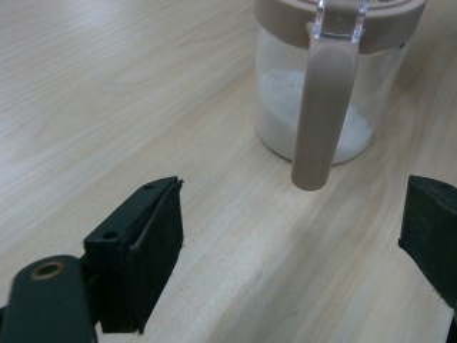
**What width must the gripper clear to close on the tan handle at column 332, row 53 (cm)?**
1.7 cm

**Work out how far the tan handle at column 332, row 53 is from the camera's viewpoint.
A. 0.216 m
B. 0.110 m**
B

